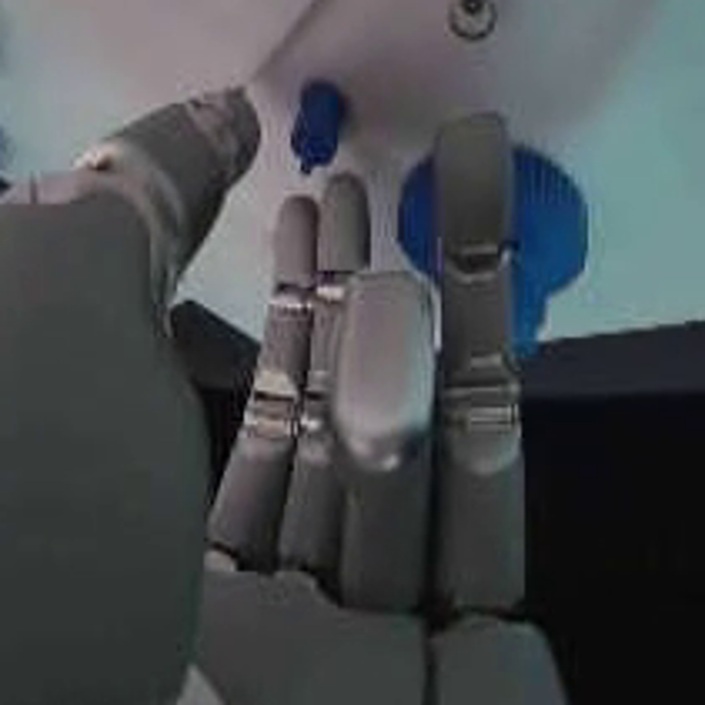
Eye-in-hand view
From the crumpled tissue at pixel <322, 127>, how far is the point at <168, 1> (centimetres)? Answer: Not in view
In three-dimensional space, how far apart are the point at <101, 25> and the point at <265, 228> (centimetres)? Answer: About 10.4 cm
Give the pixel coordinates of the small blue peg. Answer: <322, 115>
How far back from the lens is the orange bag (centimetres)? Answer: No orange bag in this image
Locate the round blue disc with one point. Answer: <526, 228>
